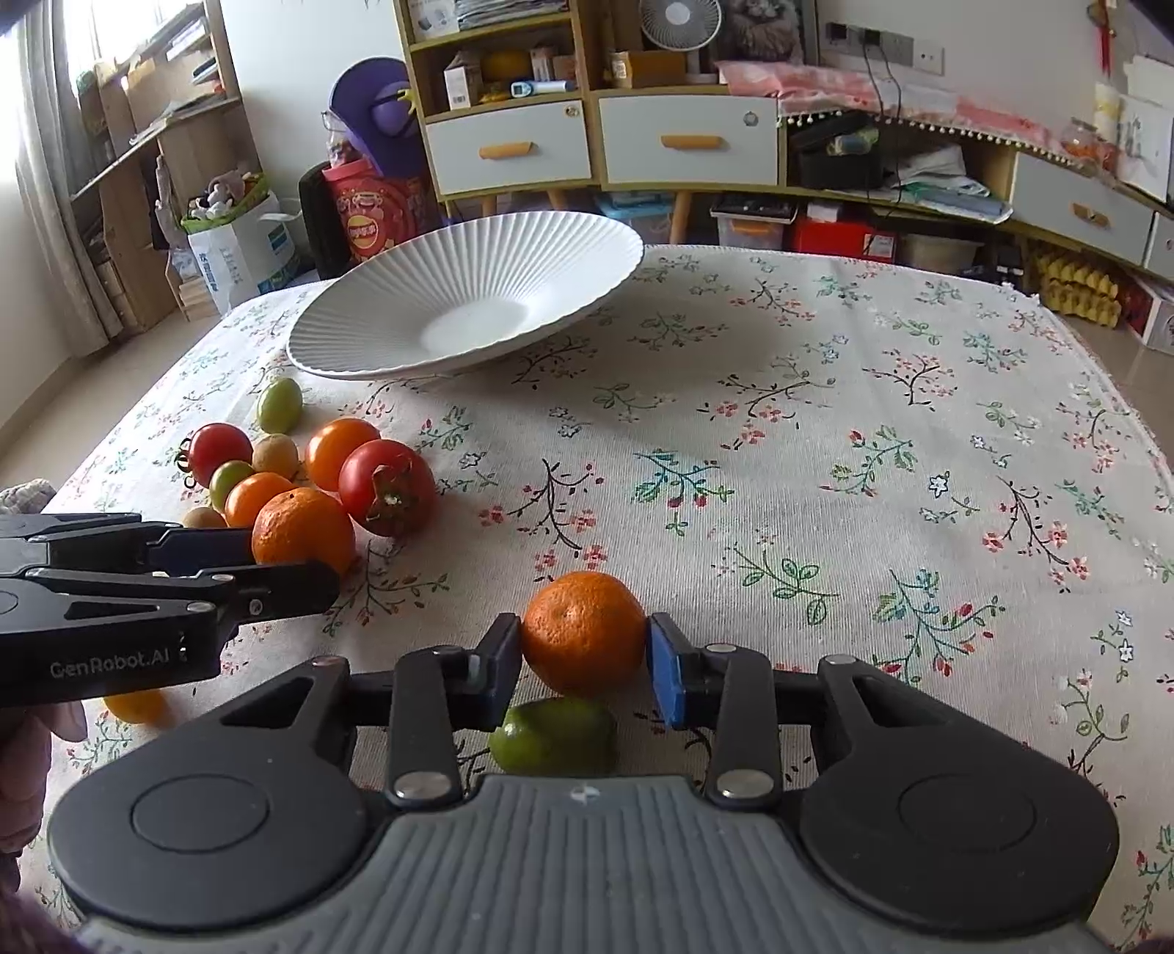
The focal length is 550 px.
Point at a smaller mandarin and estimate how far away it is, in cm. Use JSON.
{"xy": [584, 635], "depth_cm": 12.8}
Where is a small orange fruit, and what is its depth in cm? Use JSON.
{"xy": [136, 707], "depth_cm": 14.7}
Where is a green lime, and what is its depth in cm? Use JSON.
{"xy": [555, 738], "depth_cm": 12.6}
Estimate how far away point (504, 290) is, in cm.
33.2
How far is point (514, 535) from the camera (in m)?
0.203
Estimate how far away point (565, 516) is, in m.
0.208
